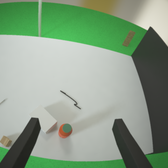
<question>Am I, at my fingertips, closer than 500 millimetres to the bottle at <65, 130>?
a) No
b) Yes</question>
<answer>b</answer>
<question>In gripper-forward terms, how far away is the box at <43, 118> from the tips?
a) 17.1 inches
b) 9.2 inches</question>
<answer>b</answer>
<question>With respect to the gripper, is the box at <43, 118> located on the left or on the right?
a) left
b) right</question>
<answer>a</answer>
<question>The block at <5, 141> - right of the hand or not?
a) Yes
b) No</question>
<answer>b</answer>
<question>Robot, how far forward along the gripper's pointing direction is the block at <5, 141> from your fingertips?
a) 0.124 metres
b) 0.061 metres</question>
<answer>a</answer>
